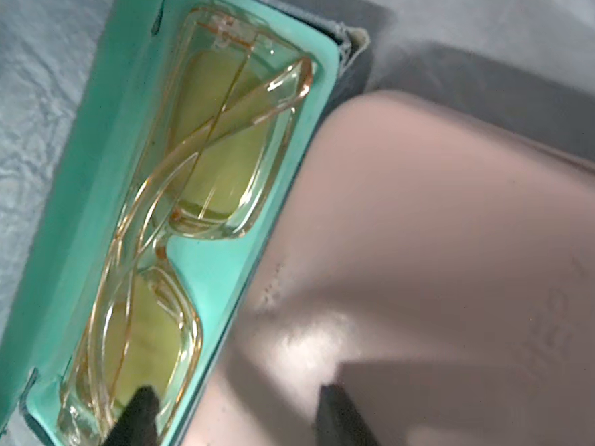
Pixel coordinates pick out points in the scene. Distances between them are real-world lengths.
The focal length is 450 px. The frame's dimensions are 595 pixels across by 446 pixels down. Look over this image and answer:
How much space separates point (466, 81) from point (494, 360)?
59mm

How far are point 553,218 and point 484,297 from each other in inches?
0.67

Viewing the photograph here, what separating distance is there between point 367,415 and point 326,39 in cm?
8.2

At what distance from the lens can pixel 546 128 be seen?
11.0cm

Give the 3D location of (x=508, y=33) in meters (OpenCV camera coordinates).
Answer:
(0.047, -0.041, 0.109)

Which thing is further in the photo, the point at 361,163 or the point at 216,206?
the point at 216,206

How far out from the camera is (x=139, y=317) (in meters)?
0.150

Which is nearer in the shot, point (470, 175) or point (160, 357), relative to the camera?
point (470, 175)

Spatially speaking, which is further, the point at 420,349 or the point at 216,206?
the point at 216,206

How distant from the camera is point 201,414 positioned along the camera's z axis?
0.117 m

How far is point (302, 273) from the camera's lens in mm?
102

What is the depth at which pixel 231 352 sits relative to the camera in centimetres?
11.2

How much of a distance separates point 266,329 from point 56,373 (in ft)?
0.326

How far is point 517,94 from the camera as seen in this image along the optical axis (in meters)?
0.110

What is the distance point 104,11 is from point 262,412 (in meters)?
0.090

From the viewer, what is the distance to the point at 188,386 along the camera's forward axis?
14.8 centimetres

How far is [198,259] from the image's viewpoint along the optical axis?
14.3 centimetres

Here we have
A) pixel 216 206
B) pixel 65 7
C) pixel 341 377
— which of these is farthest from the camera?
pixel 216 206

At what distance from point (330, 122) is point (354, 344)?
0.141 ft

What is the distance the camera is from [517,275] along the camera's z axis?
0.088 m

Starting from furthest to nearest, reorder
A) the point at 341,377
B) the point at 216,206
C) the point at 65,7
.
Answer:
the point at 216,206
the point at 341,377
the point at 65,7

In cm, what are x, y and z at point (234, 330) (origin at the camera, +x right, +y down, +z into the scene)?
(-1.6, 2.4, 11.1)

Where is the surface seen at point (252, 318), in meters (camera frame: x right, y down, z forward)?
(-0.011, 0.020, 0.108)
